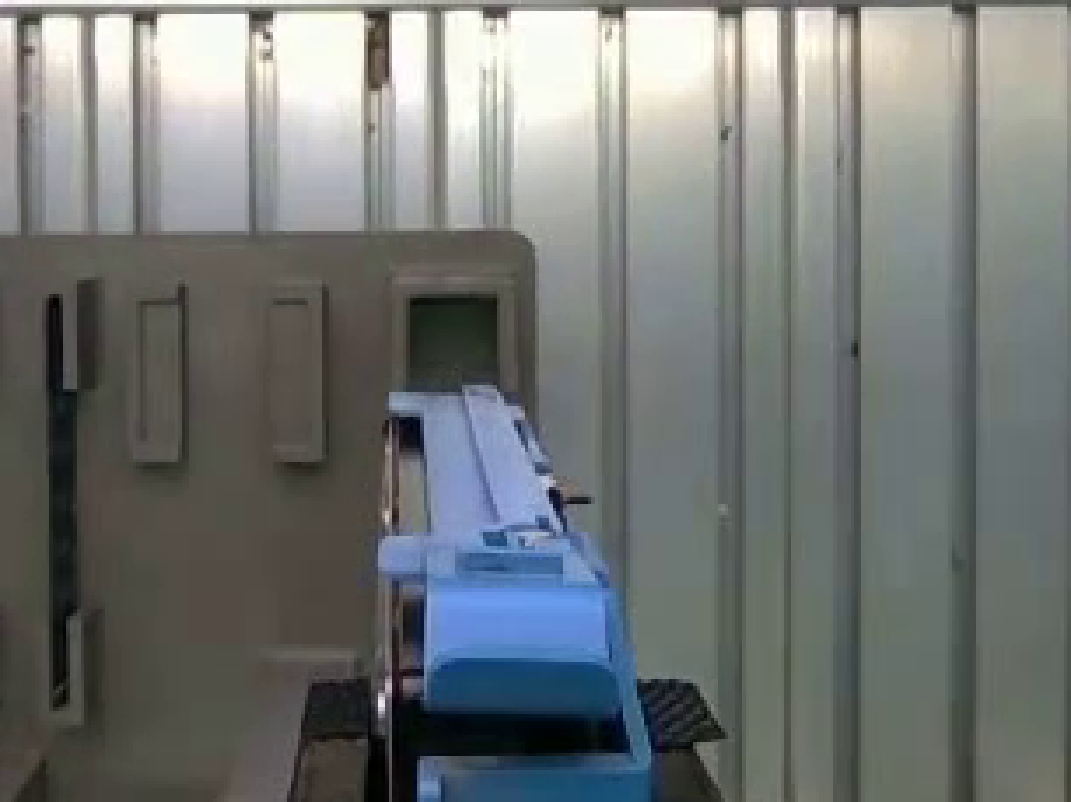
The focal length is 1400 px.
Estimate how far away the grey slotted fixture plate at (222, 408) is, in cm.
47.4
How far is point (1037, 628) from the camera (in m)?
0.471
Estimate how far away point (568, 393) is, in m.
0.474
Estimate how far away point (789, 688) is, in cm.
47.4
